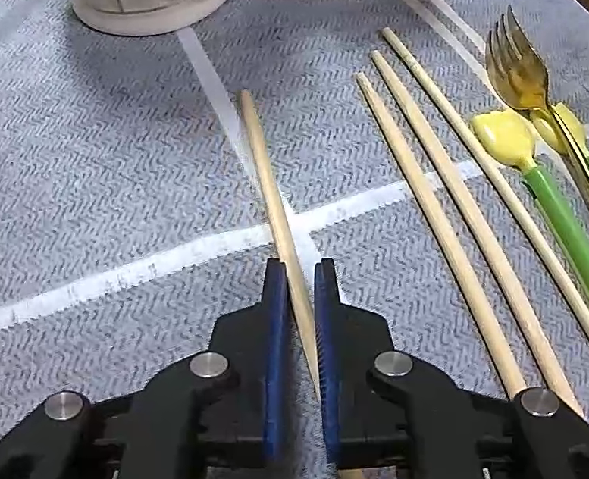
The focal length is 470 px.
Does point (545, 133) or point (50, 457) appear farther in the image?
point (545, 133)

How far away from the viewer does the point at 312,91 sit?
169 millimetres

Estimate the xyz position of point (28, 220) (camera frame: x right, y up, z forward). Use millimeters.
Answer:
(-85, 3, 132)

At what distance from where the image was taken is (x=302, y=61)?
0.176 metres

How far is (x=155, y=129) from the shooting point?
153 millimetres

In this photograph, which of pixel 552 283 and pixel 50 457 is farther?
pixel 552 283

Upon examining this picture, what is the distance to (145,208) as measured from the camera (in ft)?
0.458

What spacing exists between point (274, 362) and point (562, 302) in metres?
0.106

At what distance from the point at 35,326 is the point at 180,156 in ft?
0.236

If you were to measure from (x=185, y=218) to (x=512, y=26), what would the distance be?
16.0cm

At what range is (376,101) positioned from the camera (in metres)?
0.167

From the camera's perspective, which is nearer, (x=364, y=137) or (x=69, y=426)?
(x=69, y=426)

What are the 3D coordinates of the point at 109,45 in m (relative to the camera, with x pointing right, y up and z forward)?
(-0.077, 0.077, 0.170)

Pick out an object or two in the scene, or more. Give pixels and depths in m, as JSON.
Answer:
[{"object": "grey cloth-covered counter", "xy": [37, 195], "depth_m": 0.136}]

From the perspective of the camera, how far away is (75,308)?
0.402 feet

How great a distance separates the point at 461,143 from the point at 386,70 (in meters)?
0.042

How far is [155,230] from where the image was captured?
0.137 meters

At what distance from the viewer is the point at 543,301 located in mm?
138
